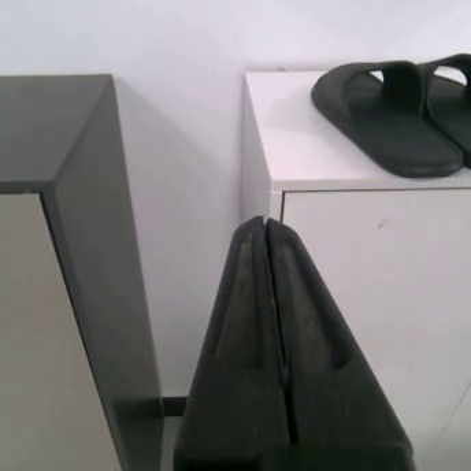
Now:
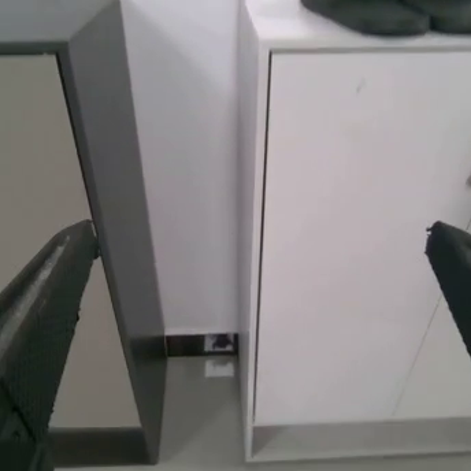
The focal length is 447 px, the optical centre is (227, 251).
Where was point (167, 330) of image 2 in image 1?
[164, 392]
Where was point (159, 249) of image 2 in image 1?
[156, 318]
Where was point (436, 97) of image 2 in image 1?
[466, 233]
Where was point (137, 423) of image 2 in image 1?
out of view
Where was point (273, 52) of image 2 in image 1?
[286, 192]
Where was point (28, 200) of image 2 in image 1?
[10, 328]
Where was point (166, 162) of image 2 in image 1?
[164, 236]
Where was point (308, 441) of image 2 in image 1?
out of view
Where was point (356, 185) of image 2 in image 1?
[373, 312]
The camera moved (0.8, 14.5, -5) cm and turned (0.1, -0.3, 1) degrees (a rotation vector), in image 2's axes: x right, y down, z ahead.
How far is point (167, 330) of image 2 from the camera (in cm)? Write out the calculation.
In image 1: (164, 392)
Lens distortion: small
With the camera's turn undone = (164, 392) rotated by (-0.1, 0.3, -1) degrees = (169, 394)
Parallax in y = 394 - 330 = 64 px
Pixels from centre = 394 - 251 = 143 px
Depth = (focal length * move down - pixels from centre * move ahead) / parallax = (447 * 14.5 - 143 * (-5)) / 64 = (6481.5 - (-715)) / 64 = 7196.5 / 64 = 112.4 cm
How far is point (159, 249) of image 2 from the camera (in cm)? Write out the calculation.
In image 1: (156, 318)
Lens distortion: small
With the camera's turn undone = (156, 318) rotated by (-0.1, 0.3, -1) degrees = (160, 320)
Parallax in y = 320 - 249 = 71 px
Pixels from centre = 320 - 251 = 69 px
Depth = (focal length * move down - pixels from centre * move ahead) / parallax = (447 * 14.5 - 69 * (-5)) / 71 = (6481.5 - (-345)) / 71 = 6826.5 / 71 = 96.1 cm
